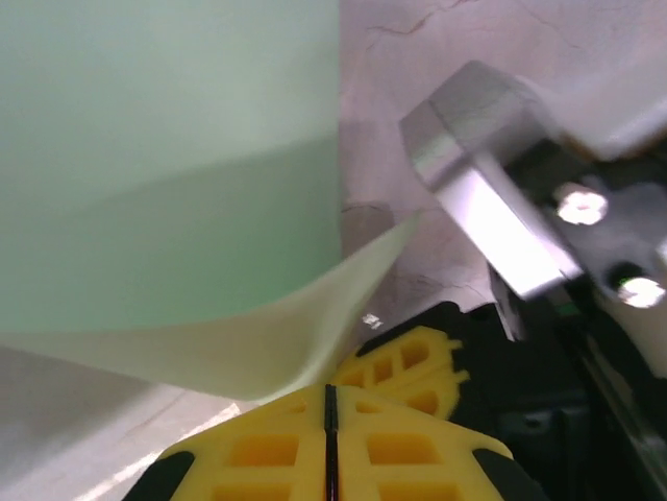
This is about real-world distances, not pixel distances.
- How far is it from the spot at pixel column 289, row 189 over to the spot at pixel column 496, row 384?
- 7.1cm
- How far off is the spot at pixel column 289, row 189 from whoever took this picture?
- 10.7cm
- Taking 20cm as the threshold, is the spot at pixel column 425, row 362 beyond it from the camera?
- nope
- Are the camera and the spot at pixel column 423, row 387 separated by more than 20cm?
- nope
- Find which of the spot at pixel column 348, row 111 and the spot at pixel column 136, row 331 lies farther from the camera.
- the spot at pixel column 348, row 111
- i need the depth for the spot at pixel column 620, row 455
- 9.0cm
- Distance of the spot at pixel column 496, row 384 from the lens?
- 9.9cm
